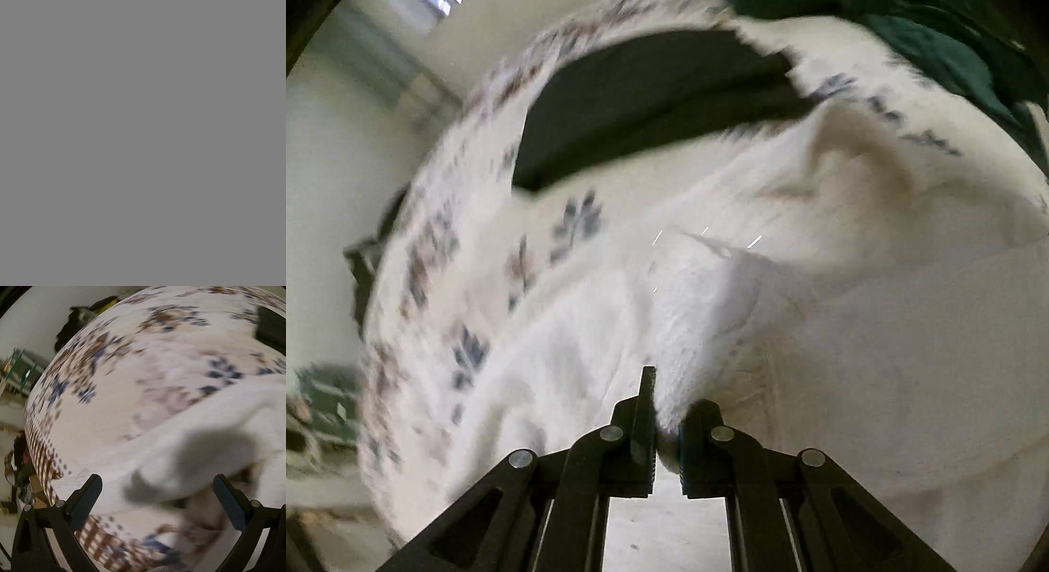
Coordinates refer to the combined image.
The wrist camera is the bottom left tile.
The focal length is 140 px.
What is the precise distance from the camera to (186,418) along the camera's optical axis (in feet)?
0.57

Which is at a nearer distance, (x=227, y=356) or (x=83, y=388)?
(x=227, y=356)

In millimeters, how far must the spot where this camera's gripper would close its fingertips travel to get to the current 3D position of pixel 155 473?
34

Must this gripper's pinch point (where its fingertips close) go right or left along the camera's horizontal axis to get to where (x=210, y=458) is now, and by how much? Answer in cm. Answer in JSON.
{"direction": "right", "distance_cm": 7.0}

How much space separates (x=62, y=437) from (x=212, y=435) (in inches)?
10.64

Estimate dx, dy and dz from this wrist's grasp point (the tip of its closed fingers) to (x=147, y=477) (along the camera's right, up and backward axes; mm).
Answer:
(-9, -19, -33)

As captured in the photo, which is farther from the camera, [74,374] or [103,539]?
[74,374]

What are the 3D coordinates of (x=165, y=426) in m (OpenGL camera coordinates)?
(0.031, 0.003, -0.179)

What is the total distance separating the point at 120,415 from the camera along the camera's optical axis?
8.37 inches

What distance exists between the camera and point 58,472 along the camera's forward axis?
0.23 m

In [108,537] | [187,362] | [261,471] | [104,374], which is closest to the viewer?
[261,471]

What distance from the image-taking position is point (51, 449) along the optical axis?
0.25 meters

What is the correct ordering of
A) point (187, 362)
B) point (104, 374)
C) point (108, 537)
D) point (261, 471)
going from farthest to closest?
1. point (104, 374)
2. point (187, 362)
3. point (108, 537)
4. point (261, 471)

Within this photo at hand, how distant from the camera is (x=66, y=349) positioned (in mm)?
410

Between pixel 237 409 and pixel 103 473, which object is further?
pixel 103 473

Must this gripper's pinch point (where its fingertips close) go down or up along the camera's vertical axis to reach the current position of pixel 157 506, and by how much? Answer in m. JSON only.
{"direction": "down", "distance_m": 0.060}

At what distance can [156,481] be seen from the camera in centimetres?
15.7

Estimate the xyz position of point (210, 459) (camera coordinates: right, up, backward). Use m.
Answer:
(0.083, -0.038, -0.149)

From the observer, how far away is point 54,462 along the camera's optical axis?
23.6cm

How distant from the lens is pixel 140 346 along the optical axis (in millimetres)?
255

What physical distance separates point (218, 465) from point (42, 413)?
43.4 centimetres

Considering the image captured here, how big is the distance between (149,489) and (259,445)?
16.1 centimetres

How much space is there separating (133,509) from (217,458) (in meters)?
0.13

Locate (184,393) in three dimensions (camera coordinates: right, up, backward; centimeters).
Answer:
(6.1, 5.3, -19.2)

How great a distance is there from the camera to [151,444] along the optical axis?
175mm

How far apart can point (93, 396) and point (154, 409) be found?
13.0 centimetres

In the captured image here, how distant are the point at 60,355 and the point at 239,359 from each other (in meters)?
0.59
